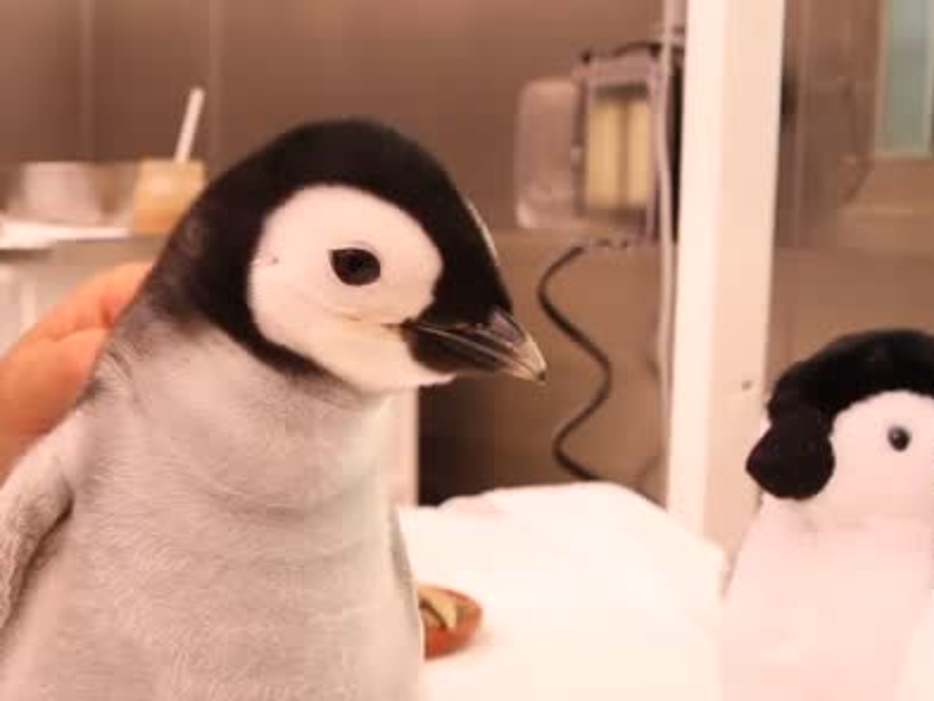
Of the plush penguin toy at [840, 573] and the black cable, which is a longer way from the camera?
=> black cable
